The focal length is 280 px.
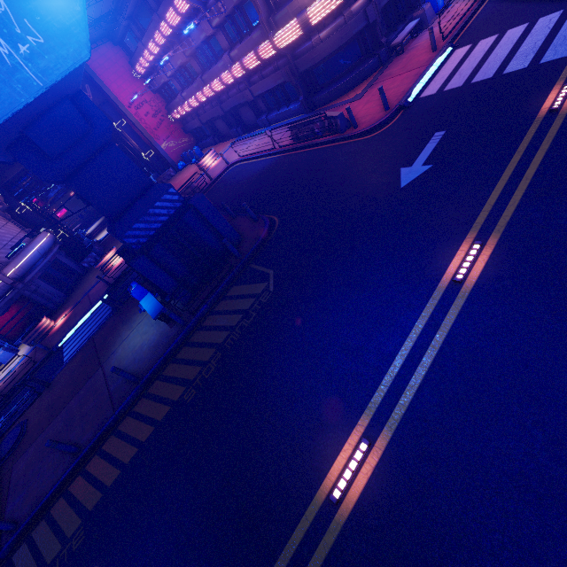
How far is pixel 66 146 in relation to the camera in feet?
30.1

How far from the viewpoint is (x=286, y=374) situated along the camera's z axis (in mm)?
7383

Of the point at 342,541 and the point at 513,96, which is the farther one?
the point at 513,96

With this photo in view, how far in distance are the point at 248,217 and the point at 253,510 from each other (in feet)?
38.7

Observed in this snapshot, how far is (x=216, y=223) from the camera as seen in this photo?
1227cm

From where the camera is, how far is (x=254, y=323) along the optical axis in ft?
30.6

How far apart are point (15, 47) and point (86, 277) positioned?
23569mm

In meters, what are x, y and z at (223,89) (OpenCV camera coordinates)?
(-4.99, -16.23, 23.66)

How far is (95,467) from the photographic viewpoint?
925cm

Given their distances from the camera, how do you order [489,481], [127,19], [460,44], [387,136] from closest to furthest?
[489,481] → [387,136] → [460,44] → [127,19]

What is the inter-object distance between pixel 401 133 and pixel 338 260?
683 cm

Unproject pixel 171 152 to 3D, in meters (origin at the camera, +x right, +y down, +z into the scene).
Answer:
(-13.01, -15.17, 32.91)

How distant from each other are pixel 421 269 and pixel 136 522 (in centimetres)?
952

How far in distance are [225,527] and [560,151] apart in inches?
458

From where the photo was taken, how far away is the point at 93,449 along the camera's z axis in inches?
388

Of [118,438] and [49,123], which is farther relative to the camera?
[118,438]

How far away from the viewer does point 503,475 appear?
416 cm

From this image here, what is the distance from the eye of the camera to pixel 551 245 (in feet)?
18.9

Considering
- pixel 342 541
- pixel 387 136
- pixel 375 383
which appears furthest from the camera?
pixel 387 136

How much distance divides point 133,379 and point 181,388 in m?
2.51

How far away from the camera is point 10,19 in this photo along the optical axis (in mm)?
6023

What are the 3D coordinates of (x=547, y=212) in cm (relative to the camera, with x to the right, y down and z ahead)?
(581, -157, 625)

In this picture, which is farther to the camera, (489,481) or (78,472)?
(78,472)
